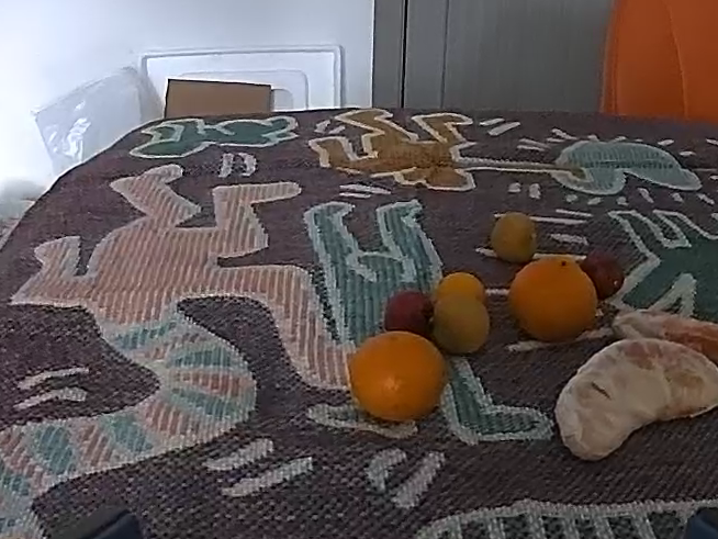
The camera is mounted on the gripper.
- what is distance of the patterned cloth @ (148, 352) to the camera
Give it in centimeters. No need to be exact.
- 36 cm.
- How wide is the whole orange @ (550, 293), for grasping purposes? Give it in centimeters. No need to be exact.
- 4 cm.
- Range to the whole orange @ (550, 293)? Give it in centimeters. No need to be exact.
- 37 cm.
